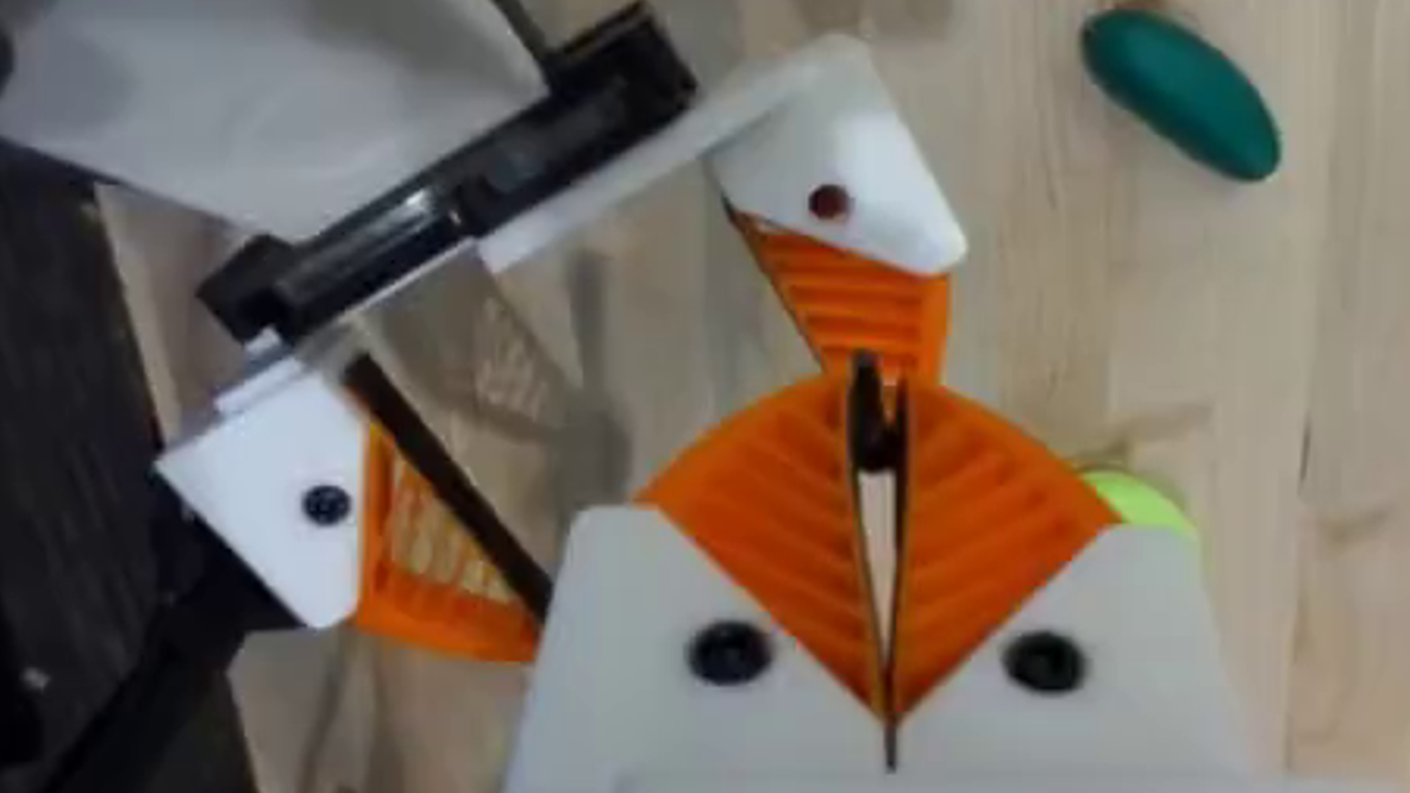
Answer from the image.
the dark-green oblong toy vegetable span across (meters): 0.036
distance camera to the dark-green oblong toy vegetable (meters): 0.409
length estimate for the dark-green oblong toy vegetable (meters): 0.090
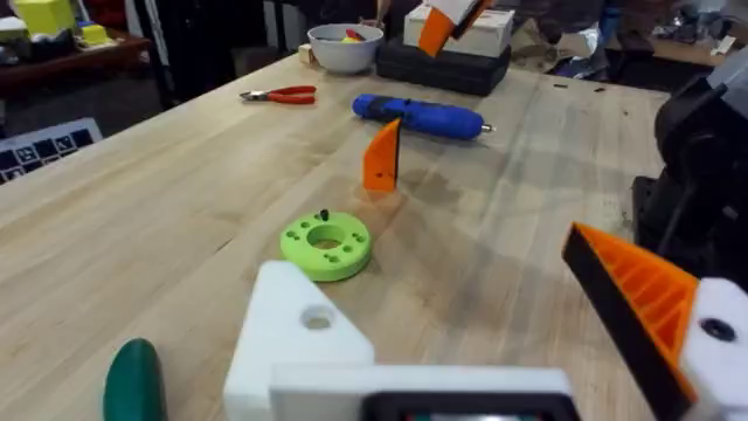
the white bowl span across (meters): 0.123
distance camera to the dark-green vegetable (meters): 0.280
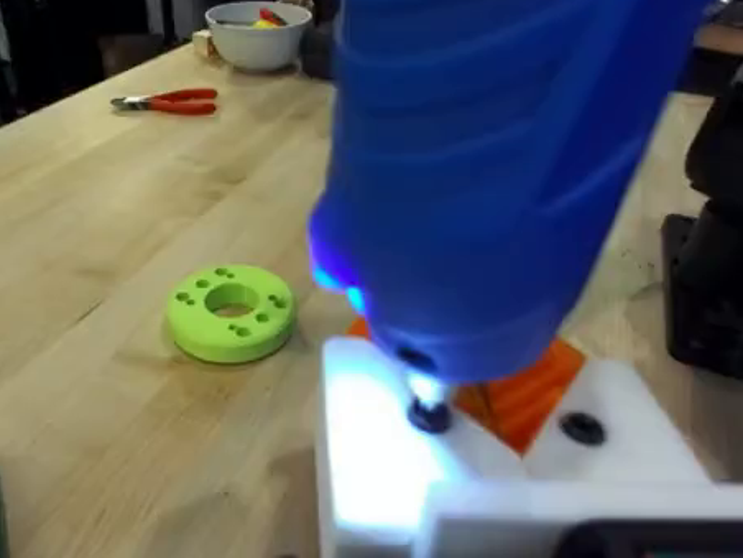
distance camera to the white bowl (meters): 0.800
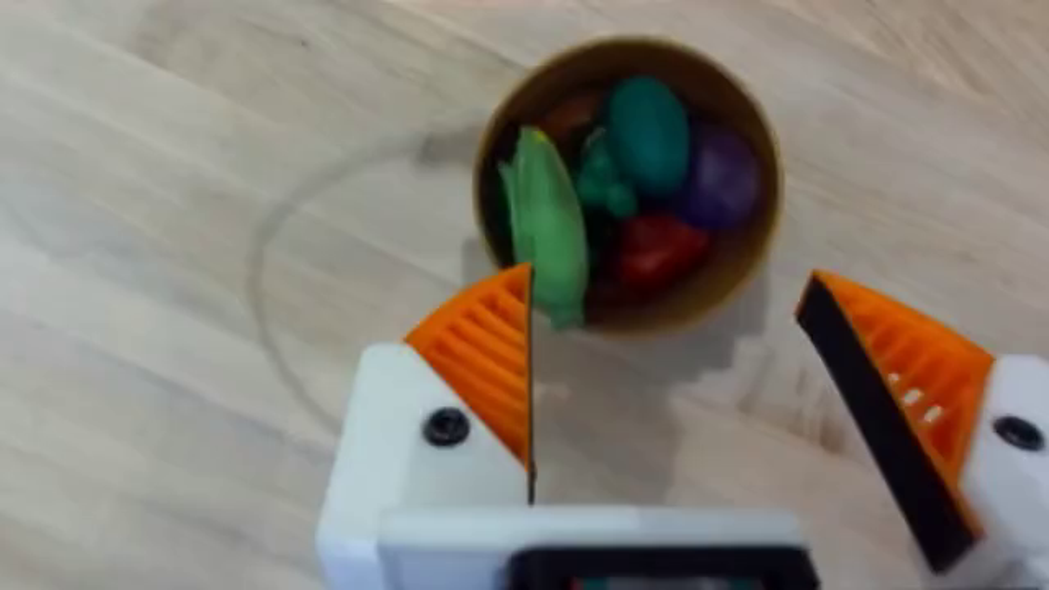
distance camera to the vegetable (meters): 0.283
